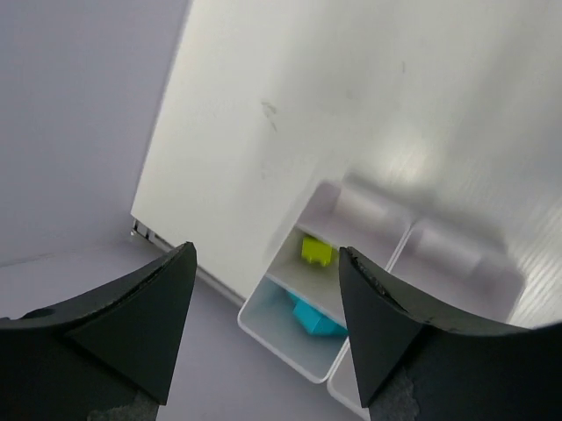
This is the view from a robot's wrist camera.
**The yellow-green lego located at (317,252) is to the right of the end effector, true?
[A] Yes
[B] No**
[A] Yes

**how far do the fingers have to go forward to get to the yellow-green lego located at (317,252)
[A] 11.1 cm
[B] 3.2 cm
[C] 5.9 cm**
[A] 11.1 cm

